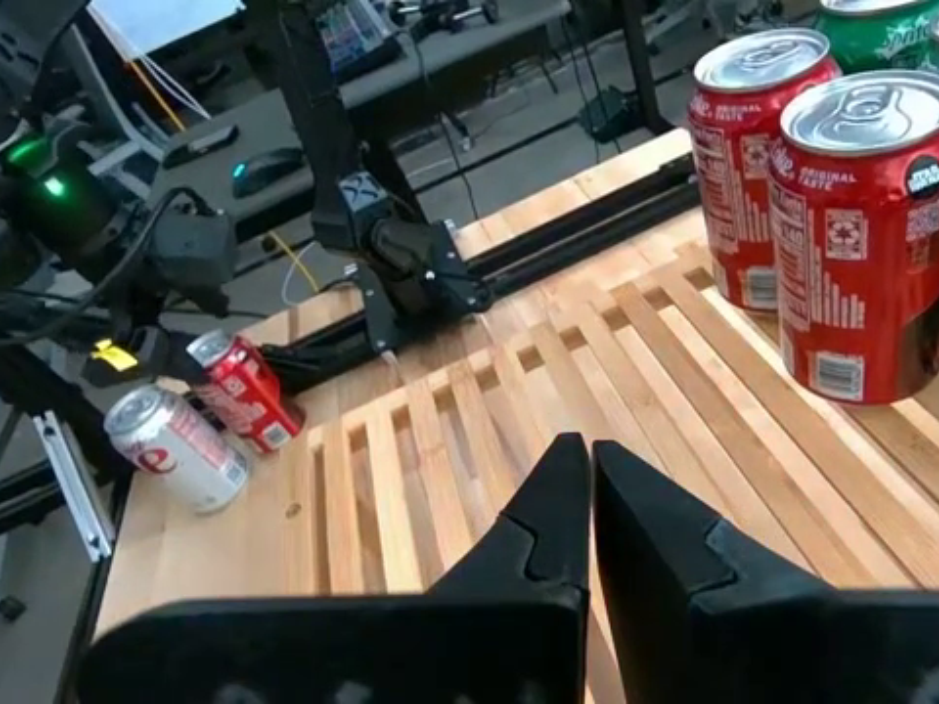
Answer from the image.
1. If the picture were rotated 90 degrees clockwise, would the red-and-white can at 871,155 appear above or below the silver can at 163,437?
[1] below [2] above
1
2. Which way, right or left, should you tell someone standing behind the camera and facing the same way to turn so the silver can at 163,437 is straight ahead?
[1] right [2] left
2
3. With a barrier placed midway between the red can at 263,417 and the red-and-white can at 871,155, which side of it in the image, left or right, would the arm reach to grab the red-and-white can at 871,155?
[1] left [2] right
2
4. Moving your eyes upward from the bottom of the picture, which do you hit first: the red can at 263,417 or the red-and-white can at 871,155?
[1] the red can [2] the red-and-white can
1
